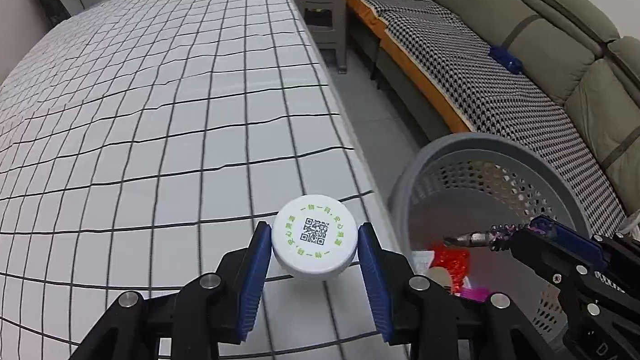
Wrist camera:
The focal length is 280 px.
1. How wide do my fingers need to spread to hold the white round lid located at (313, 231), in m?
0.036 metres.
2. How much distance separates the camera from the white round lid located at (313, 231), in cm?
11.5 centimetres.
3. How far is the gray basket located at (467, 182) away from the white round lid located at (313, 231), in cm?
29.6 centimetres.
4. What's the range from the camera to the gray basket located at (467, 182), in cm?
33.0 centimetres.
